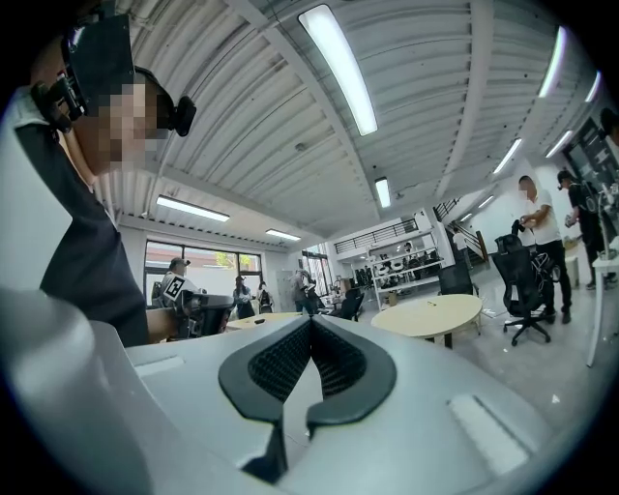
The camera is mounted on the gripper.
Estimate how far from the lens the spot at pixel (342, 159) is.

Estimated at 6.6 ft.

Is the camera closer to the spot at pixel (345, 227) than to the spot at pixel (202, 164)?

No

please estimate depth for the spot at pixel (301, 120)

It's 4.3 ft away.

